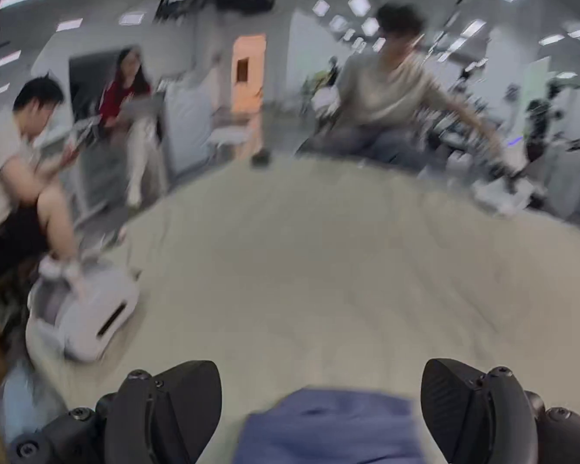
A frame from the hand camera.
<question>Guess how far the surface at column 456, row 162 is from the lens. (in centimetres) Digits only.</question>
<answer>282.3</answer>
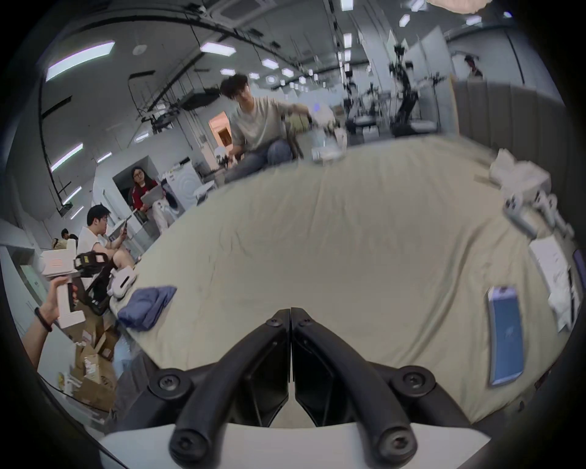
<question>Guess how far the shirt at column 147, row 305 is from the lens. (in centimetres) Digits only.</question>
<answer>33.5</answer>
